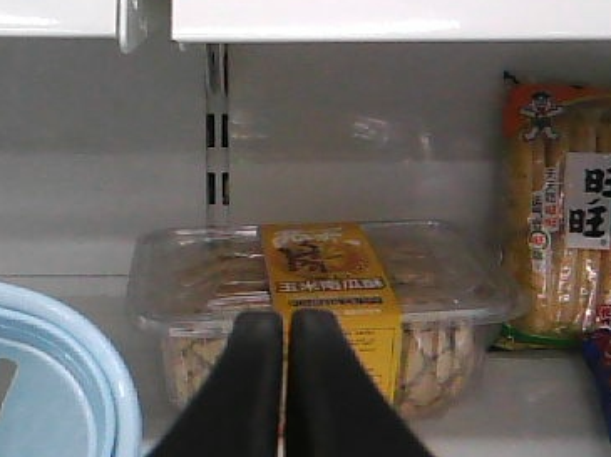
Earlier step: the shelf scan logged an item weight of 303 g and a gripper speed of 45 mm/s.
Input: How far into the scene is the spot at pixel x=5, y=27, counting from the camera, in centimeters? Just the number.
Output: 27.8
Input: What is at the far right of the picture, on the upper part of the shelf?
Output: A bag of rice crackers
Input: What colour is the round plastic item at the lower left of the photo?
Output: The round plastic item is light blue.
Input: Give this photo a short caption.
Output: Packaged snacks on a store shelf
Input: How far are the spot at pixel x=317, y=131 and the rice-cracker pack @ x=588, y=210 from each other, in centimeters? Just the number.
Output: 20.8
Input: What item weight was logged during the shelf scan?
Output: The logged item weight was 303 g.
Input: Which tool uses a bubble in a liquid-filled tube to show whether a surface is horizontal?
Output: A spirit level uses a bubble in a tube to show whether a surface is horizontal.
